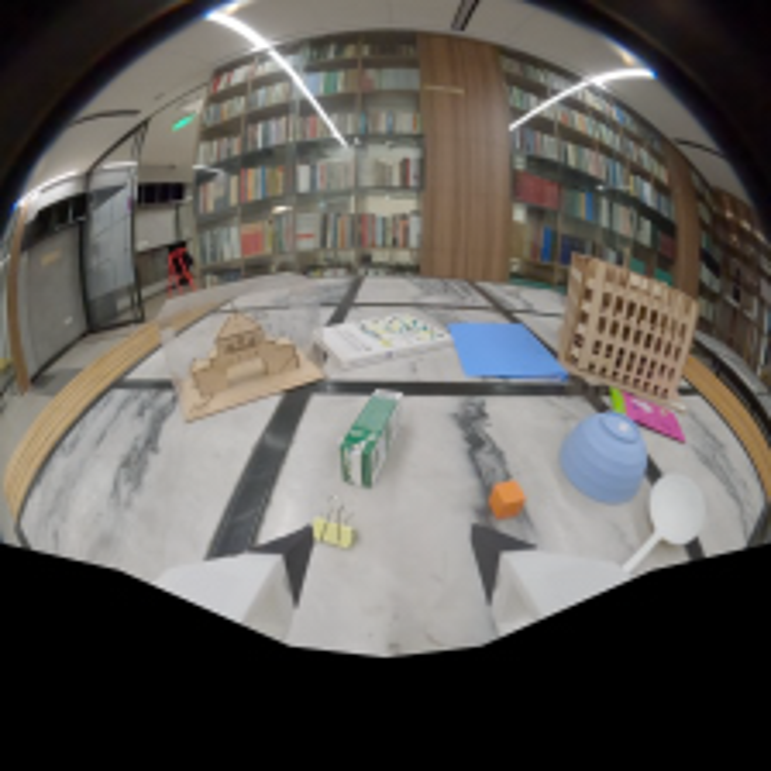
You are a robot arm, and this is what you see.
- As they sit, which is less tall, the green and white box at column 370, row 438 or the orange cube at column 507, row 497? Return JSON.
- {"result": "orange cube"}
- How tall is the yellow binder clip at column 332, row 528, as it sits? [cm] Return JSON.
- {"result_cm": 1.7}
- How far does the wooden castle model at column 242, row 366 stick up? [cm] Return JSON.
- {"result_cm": 12.8}
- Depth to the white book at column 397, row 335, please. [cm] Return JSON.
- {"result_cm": 70.6}
